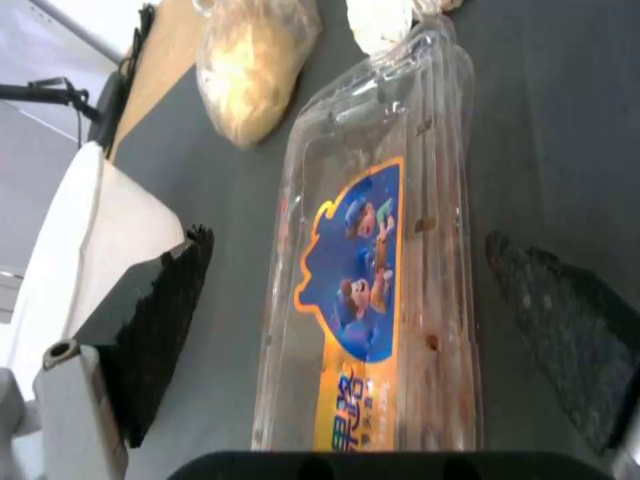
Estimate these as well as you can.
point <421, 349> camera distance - 11.1 cm
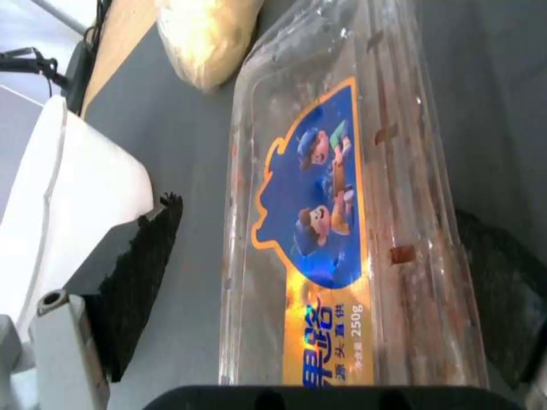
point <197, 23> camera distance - 20.4 cm
